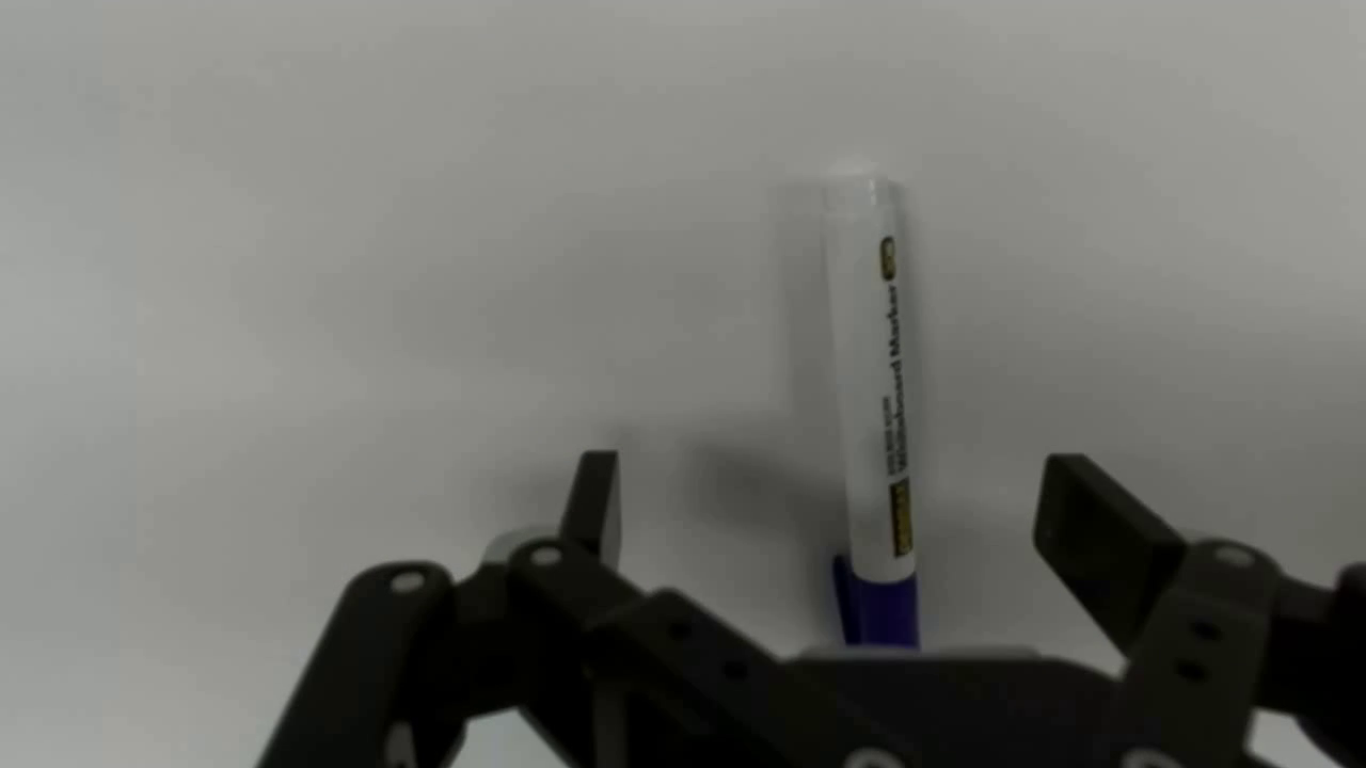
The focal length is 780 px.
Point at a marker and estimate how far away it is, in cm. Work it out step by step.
Location: (866, 257)
Endpoints: (839, 413), (907, 411)
Span in pixels = √((907 - 839)² + (413 - 411)²) = 68 px
Real span ≈ 1.5 cm
Distance = focal length × real span / span in pixels = 780 × 1.5 / 68 = 17.2 cm
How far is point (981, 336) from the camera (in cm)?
18.5
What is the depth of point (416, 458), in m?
0.20
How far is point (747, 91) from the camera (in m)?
0.17
